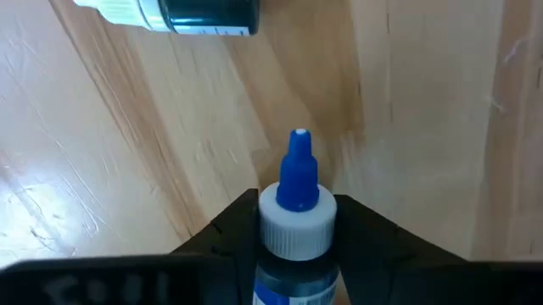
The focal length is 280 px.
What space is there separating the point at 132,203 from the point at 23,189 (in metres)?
0.04

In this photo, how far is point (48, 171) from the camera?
0.352 ft

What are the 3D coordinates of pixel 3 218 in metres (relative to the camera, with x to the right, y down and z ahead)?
(-0.117, 0.027, 0.118)

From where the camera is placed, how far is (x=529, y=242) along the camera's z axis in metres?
0.13

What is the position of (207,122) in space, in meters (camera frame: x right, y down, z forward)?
(-0.024, -0.012, 0.098)

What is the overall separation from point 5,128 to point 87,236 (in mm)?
55

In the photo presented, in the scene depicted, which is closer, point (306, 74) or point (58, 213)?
point (306, 74)

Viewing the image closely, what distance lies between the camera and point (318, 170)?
0.11 m

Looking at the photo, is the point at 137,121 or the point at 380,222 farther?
the point at 137,121

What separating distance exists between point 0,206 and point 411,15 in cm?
17.3

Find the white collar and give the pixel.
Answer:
[295, 228]

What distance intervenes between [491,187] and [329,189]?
0.220 ft

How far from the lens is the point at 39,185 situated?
0.11m

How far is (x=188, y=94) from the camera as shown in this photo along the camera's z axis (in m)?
0.09

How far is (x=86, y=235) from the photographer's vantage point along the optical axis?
124mm

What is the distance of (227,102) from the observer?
9.4cm

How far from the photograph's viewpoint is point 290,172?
3.33 inches
